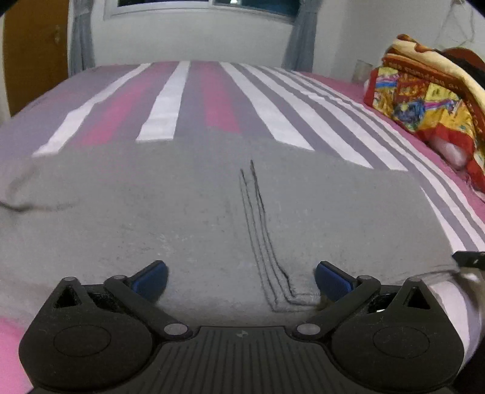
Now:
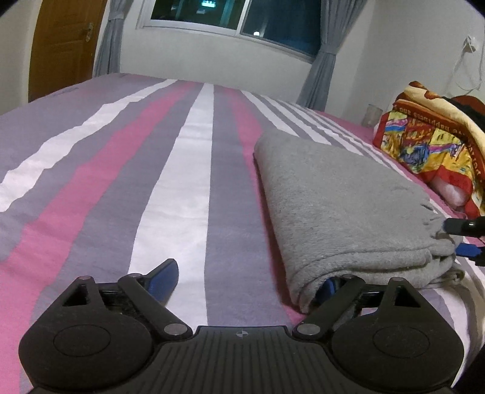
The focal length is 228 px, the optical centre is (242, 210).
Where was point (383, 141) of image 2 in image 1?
[375, 99]
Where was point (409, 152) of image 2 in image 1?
[404, 109]
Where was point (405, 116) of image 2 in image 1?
[395, 71]
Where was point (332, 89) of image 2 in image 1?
[317, 48]
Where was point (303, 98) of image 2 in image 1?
[288, 60]
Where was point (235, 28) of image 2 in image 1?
[208, 0]
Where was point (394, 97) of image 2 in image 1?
[382, 51]
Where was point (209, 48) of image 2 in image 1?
[182, 24]
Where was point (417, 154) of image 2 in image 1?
[412, 111]
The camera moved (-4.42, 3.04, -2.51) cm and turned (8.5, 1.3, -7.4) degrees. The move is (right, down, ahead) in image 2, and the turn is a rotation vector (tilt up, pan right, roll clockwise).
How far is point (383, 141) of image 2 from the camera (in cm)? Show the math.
Match in image 1: (375, 99)
Lens distortion: too large to triangulate
Estimated depth ≈ 82.8 cm
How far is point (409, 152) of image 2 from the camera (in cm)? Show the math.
Match in image 1: (404, 109)
Lens distortion: too large to triangulate
Estimated depth ≈ 68.5 cm
